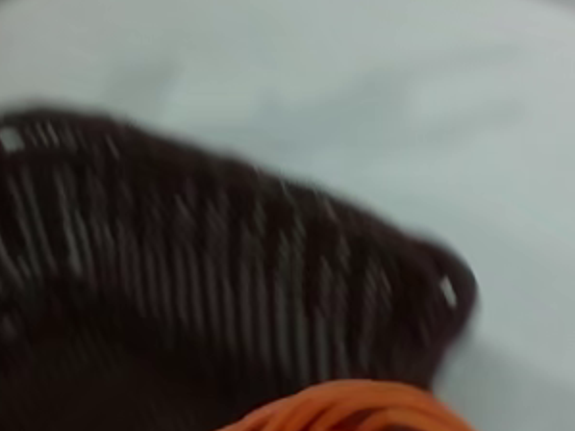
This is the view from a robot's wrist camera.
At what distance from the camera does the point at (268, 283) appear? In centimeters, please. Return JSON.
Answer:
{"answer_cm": 49.5}
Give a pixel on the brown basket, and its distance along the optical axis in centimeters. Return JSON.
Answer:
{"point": [58, 381], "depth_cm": 54.8}
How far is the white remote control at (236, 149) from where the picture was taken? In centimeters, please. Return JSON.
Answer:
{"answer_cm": null}
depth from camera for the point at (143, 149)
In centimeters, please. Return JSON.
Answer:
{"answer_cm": 52.5}
